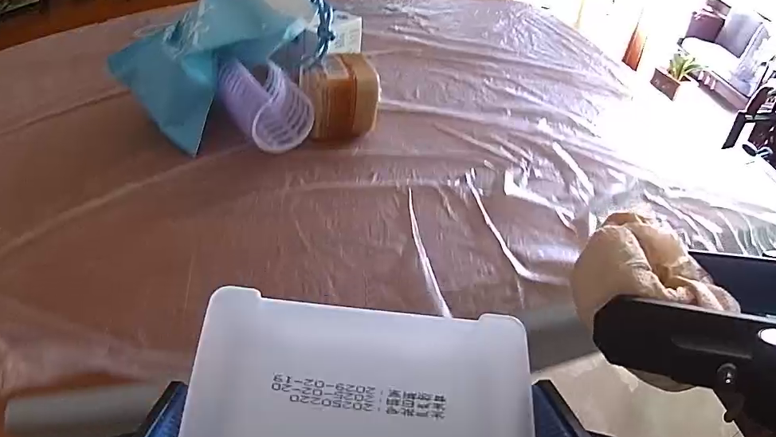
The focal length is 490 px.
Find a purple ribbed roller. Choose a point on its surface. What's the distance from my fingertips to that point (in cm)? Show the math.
Where the fingertips would meet: at (357, 398), depth ~ 13.1 cm
Purple ribbed roller: at (268, 115), depth ~ 24.1 cm
Ahead = object depth - fingertip depth = 24.1 - 13.1 = 11.0 cm
Right of the fingertips ~ -4.6 cm
Down from the fingertips ~ -11.5 cm
Straight-line distance = sqrt(ahead**2 + right**2 + down**2) = sqrt(11.0**2 + (-4.6)**2 + (-11.5)**2) = 16.6 cm
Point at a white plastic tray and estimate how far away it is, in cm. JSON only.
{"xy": [359, 418], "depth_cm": 9.8}
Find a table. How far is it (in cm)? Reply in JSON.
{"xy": [124, 258], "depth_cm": 20.4}
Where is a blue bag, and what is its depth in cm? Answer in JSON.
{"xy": [216, 53], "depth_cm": 25.2}
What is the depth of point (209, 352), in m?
0.104
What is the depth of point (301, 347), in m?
0.106
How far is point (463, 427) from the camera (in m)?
0.099
